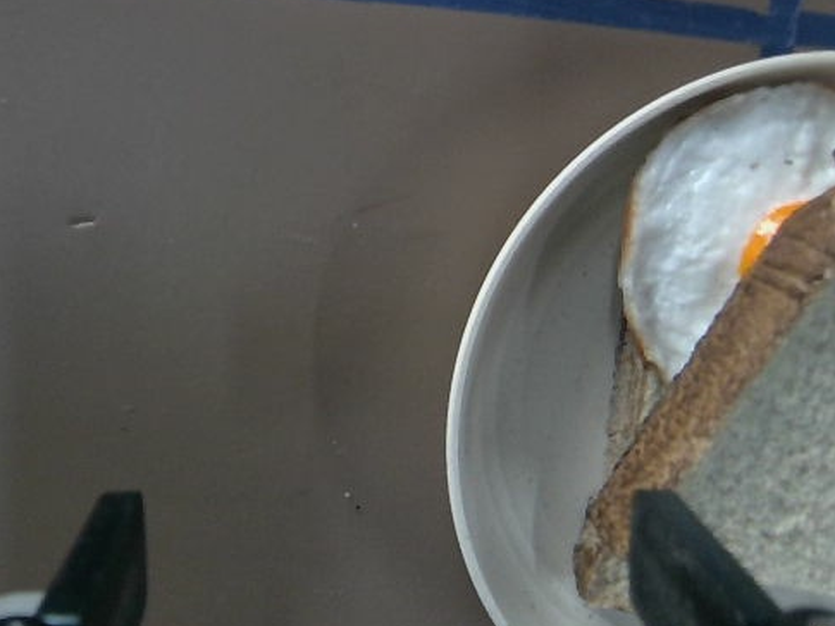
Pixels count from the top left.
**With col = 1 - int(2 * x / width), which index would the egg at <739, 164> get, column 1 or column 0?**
column 0

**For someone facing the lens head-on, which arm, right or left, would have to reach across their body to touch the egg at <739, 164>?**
right

